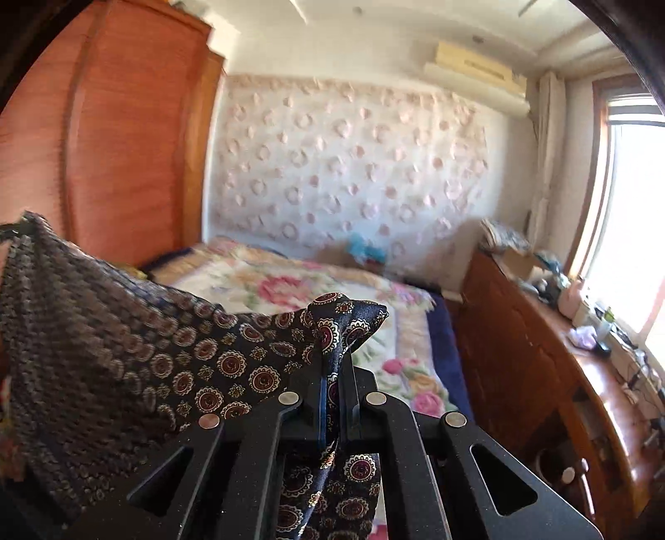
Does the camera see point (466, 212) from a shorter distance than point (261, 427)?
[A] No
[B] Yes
[A]
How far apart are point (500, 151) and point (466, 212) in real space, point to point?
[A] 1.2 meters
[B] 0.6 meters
[B]
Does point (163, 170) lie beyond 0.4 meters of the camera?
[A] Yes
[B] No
[A]
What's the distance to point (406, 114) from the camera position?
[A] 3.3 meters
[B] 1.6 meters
[B]
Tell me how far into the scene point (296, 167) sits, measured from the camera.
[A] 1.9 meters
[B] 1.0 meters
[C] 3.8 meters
[A]
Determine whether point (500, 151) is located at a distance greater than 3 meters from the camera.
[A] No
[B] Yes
[A]
